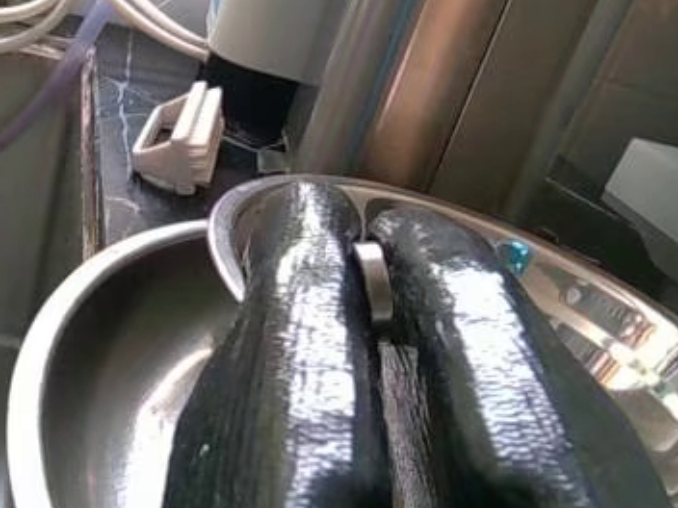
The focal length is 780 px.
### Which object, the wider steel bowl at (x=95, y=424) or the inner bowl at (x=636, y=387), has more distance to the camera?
the inner bowl

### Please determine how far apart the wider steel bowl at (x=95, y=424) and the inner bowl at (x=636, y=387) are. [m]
0.160 m

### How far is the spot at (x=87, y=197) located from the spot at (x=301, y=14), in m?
0.155 m

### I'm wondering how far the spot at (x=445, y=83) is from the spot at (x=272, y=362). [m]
0.261 m

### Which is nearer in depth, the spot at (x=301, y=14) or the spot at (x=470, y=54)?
the spot at (x=470, y=54)

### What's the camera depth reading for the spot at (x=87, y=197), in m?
0.292 m

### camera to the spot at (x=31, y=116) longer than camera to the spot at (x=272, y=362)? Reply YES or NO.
YES

